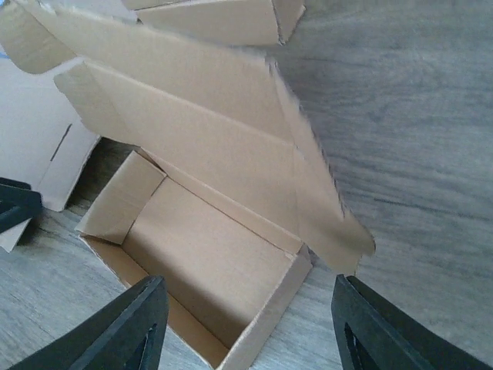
Splitting the image down the middle, would the left piece hold less or more of the cardboard located at (47, 146) than the right piece?
Answer:
more
To reach the cardboard located at (47, 146) from the image centre, should the gripper move towards or away from the image's right edge?
Answer:
away from
